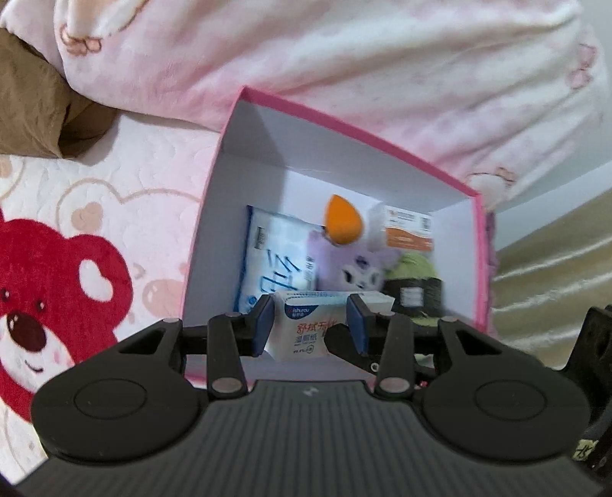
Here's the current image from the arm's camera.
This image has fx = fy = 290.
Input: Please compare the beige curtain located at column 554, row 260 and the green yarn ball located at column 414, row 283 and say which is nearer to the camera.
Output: the green yarn ball
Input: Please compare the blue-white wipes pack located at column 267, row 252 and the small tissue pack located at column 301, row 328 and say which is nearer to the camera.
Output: the small tissue pack
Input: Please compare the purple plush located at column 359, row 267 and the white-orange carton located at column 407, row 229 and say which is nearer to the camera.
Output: the purple plush
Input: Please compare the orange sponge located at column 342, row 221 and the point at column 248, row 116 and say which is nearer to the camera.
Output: the point at column 248, row 116
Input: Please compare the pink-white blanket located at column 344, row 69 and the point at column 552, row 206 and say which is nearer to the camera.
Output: the pink-white blanket located at column 344, row 69
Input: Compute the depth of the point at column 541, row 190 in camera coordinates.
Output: 0.682 m
